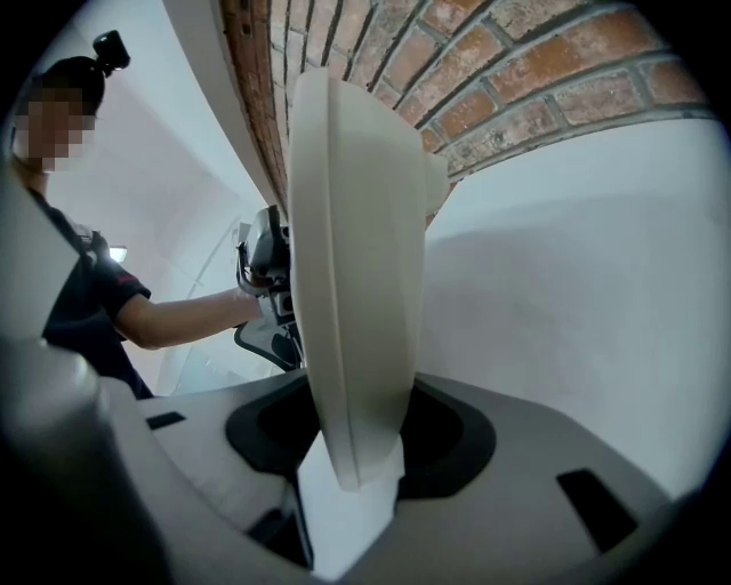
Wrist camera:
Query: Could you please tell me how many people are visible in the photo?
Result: There is one person visible.
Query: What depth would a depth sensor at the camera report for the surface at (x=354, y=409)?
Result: It's 0.067 metres away.
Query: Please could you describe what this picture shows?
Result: A grey gripper is close to a long off-white object, with a person in dark clothing on the left and a brick and white wall behind.
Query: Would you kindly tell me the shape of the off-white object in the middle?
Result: Long, with a tapered lower end
